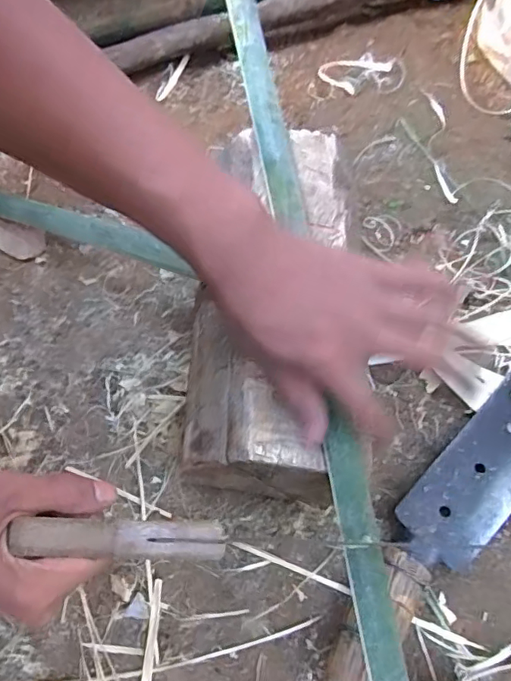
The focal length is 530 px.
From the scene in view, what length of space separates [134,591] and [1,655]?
0.382 ft

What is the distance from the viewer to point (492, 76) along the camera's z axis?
73.5cm

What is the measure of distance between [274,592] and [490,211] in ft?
1.45

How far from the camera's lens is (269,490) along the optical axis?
1.345 ft

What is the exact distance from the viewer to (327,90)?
67.4 cm

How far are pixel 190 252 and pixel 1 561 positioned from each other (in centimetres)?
20.1

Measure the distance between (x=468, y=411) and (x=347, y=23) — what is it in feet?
1.75

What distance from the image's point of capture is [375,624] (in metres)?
0.32

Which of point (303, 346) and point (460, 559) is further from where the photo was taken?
point (460, 559)

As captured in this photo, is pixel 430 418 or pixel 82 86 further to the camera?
pixel 430 418

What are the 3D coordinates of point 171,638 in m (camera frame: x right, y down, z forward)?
(-0.067, 0.241, 0.385)

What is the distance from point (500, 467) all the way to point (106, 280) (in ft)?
1.30

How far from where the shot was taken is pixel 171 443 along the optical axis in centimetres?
46.1

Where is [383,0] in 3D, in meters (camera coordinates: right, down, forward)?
(0.140, -0.400, 0.759)

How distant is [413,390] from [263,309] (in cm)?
25.3

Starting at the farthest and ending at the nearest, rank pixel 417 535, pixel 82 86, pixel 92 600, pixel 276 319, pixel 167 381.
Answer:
pixel 167 381, pixel 417 535, pixel 92 600, pixel 276 319, pixel 82 86

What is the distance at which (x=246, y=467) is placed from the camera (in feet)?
1.20

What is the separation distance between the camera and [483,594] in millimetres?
439

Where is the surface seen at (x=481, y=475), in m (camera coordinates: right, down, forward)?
(0.184, 0.120, 0.476)

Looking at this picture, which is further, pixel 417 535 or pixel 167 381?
pixel 167 381

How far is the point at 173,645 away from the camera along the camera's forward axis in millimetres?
382

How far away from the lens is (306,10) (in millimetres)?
705

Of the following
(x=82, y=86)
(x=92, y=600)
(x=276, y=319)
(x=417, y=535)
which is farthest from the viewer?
(x=417, y=535)
